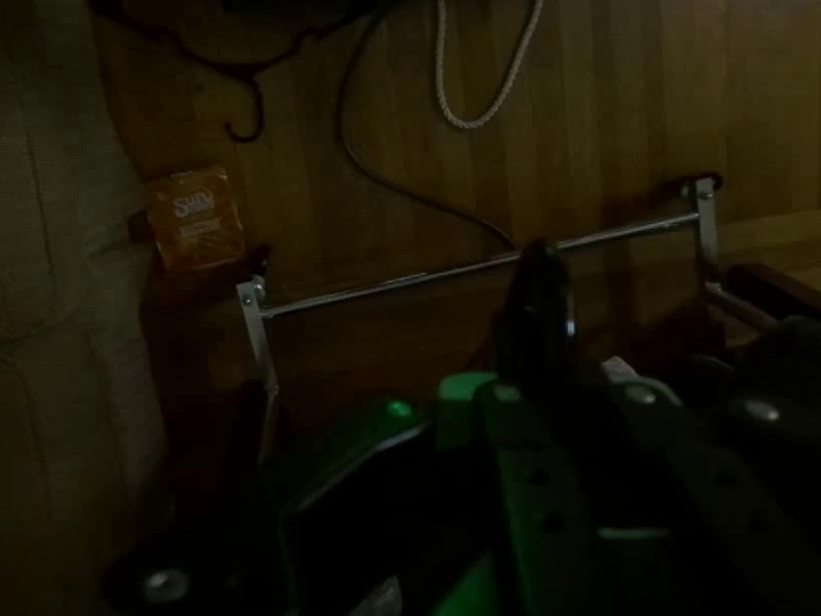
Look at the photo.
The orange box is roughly five inches across.
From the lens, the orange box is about forty-six inches away.
